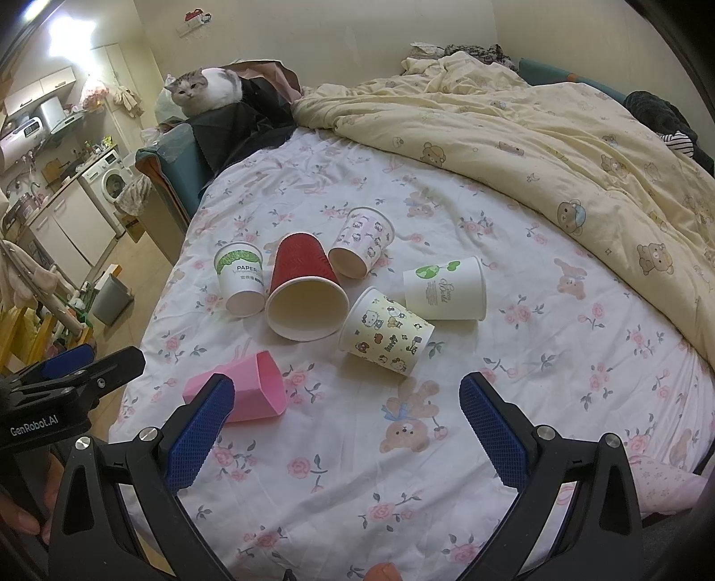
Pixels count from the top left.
Please compute the straight-line distance between the surface at (232,122) and the surface at (199,387). (Unit: centimetres) Return JSON.

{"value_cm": 88.4}

The surface at (232,390) — depth (centimetres)? Return JSON.

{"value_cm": 11.0}

Of the two, the surface at (362,84) and the surface at (327,420), which is closest to the camera? Return JSON.

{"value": "surface at (327,420)"}

What distance is there between the surface at (451,170) and the surface at (362,84) (centimetres)? Return JSON.

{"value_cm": 95.7}

